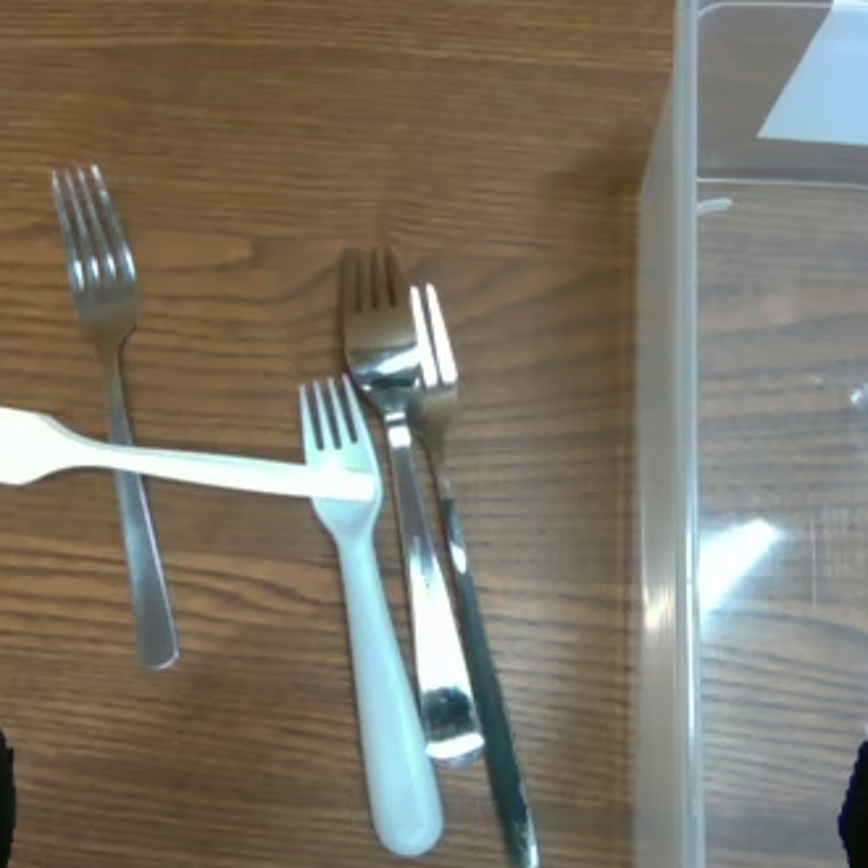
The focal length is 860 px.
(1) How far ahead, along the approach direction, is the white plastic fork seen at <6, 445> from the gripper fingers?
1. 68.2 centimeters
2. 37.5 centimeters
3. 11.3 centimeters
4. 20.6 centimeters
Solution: 4.
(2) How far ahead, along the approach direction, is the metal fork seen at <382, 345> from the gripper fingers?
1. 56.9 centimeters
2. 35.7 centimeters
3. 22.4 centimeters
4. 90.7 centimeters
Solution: 3.
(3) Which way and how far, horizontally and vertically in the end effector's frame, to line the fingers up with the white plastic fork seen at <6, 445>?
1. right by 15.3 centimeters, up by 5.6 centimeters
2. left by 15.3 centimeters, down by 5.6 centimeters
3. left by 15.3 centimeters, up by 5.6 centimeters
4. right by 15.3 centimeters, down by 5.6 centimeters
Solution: 2.
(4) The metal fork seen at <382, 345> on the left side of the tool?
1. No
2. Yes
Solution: 2.
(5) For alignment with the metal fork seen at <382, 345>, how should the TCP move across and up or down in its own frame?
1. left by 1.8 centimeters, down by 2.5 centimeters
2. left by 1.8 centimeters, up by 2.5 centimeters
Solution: 1.
